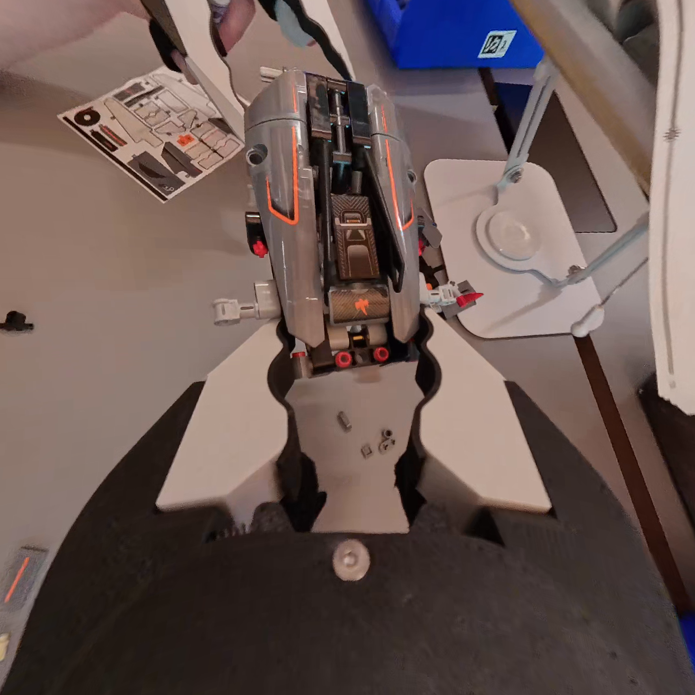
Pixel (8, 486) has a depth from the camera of 22.6 centimetres.
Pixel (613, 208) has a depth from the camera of 38.5 centimetres.
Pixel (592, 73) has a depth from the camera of 18.3 centimetres.
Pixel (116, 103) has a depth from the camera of 33.8 centimetres.
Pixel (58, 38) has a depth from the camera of 27.6 centimetres.
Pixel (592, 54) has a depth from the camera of 17.7 centimetres.
